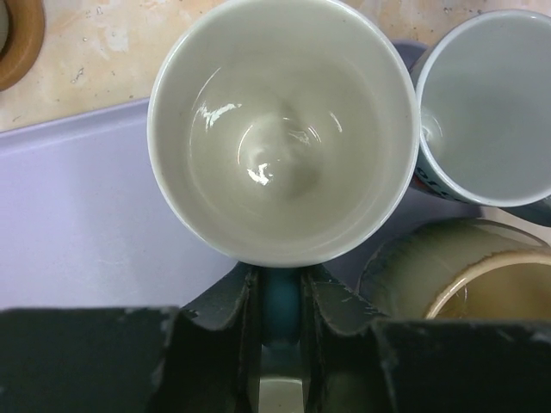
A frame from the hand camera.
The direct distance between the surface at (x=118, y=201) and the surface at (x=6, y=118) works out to 8.4 centimeters.
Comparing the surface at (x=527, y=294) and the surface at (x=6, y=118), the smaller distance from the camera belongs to the surface at (x=527, y=294).
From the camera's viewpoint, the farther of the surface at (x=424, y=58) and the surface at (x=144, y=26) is the surface at (x=144, y=26).
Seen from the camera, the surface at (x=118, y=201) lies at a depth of 20.2 centimeters.
